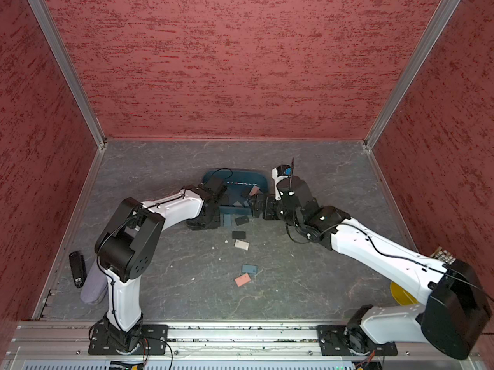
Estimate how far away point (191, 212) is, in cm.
66.0
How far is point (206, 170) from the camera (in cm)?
112.5
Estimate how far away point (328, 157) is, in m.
1.19
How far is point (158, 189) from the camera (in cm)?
108.3
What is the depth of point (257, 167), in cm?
114.2
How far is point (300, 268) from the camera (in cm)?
88.3
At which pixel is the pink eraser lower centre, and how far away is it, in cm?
(244, 279), 85.4 cm
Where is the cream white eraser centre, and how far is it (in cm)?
(240, 243), 92.7 cm
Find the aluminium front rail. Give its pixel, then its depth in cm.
(188, 342), 76.8 cm
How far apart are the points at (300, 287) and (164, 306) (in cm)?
40.8
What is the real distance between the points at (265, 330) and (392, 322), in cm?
34.7
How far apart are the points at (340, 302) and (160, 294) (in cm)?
53.0
